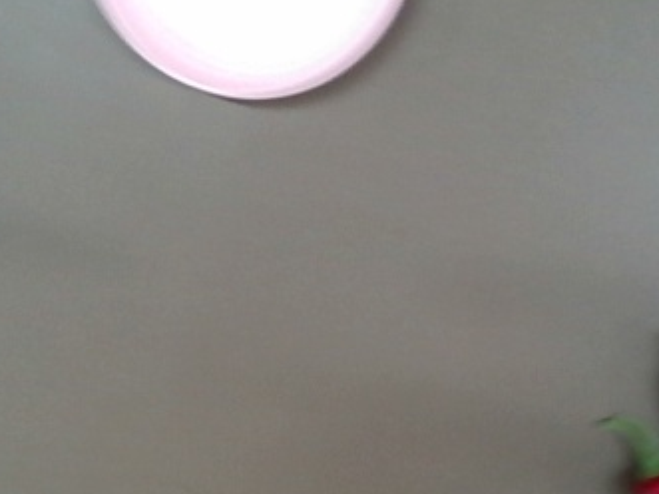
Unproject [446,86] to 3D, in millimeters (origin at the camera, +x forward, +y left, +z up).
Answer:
(499, -75, 102)

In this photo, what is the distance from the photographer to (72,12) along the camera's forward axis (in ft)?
1.66

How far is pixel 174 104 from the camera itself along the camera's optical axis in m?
0.51

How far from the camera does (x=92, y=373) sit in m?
0.54

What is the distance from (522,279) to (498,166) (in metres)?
0.08

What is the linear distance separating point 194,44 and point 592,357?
0.33 meters

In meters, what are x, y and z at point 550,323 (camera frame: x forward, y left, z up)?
(0.519, -0.150, -0.052)

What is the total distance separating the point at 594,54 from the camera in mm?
491

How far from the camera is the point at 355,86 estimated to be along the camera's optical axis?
0.50m

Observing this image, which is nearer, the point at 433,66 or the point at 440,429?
the point at 433,66

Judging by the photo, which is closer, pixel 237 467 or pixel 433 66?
pixel 433 66

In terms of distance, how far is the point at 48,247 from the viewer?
0.53 meters

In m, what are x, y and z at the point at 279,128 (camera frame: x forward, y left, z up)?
(0.509, 0.032, 0.077)

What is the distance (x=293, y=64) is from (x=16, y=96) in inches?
7.31

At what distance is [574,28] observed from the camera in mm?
490

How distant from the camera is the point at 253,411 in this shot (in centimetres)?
54.0

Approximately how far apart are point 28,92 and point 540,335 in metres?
0.38

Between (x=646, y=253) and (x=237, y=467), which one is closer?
(x=646, y=253)

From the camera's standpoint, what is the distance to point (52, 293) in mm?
536

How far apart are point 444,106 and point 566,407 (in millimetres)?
222

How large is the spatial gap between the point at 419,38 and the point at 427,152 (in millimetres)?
71
